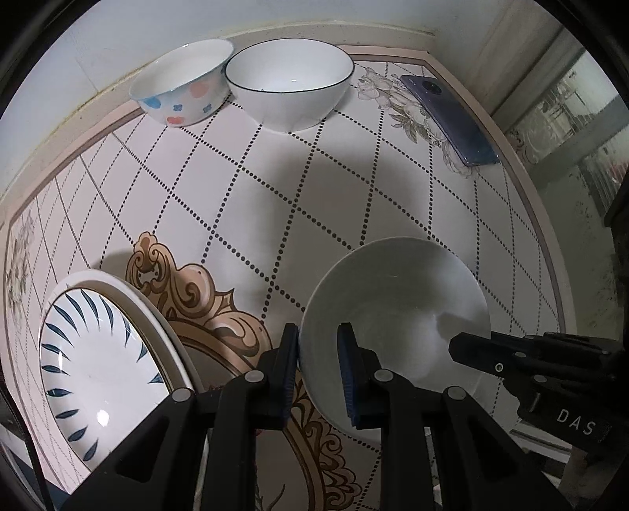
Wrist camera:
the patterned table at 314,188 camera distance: 187 mm
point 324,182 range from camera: 189 mm
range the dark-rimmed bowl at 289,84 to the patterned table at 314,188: 150 mm
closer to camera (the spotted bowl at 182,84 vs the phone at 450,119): the spotted bowl
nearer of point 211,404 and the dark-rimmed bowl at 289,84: point 211,404
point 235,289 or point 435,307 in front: point 435,307
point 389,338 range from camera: 148 mm
